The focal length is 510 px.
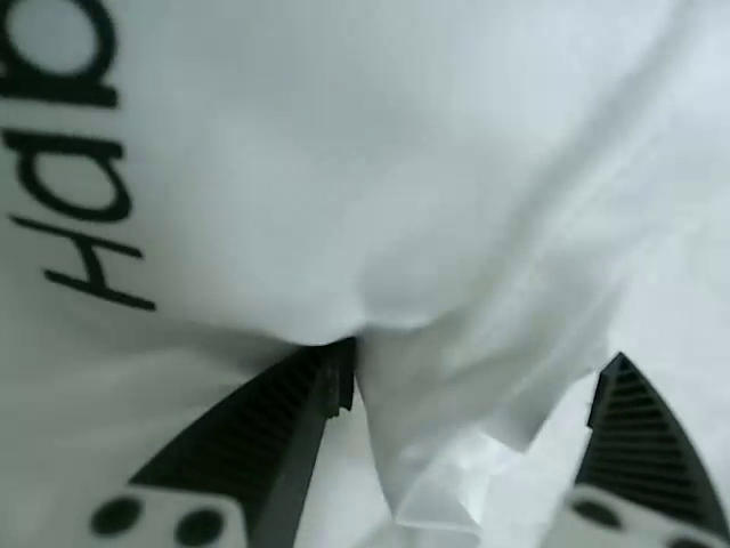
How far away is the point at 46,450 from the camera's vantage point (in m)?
0.149

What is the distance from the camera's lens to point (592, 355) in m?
0.131

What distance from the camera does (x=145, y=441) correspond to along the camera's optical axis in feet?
0.533

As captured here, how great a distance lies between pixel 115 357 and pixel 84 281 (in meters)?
0.023

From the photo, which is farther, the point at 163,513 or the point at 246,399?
the point at 246,399

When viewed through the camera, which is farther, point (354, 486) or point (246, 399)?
point (354, 486)

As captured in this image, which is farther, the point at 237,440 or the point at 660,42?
the point at 237,440

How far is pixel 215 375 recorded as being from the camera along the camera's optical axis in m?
0.129

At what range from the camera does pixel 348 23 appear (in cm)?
7.5

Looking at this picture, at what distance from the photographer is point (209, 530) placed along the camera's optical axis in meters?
0.082

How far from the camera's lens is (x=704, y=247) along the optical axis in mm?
96

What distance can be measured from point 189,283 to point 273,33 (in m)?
0.057

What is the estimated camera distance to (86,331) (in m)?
0.117

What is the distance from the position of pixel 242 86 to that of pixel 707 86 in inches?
3.03

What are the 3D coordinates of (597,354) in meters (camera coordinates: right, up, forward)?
(0.056, -0.020, 0.130)

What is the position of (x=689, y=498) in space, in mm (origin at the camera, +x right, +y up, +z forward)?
(57, -40, 93)

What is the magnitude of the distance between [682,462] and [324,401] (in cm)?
8.2
